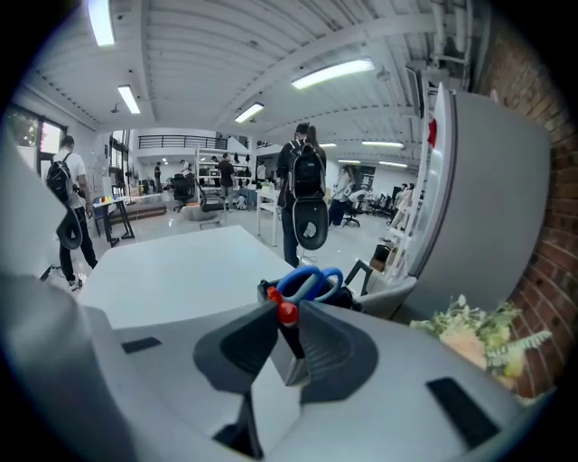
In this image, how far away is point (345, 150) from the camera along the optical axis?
4.369 metres

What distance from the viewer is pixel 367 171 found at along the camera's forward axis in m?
4.482

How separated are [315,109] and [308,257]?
3589mm

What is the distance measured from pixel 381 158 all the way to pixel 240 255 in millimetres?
5874

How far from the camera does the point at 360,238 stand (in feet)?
9.107

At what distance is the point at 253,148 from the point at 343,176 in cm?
326.1

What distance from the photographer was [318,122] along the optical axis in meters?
3.288

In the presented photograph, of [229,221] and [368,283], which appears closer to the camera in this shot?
[368,283]

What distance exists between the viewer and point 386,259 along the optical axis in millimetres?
1747

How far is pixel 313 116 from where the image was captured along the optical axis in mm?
3047

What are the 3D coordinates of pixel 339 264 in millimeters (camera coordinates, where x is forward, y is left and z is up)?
(1836, -697, -451)

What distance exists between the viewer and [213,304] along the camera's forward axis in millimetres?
250

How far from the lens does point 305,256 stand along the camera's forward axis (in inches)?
77.83

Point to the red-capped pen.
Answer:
[291,342]

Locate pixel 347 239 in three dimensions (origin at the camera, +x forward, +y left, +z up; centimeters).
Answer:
(267.9, -118.3, -13.7)

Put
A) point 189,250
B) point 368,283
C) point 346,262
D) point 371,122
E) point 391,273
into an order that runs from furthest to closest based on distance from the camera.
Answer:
point 371,122, point 346,262, point 391,273, point 368,283, point 189,250

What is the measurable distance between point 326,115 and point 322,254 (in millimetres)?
3532

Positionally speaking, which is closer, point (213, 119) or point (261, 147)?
point (213, 119)
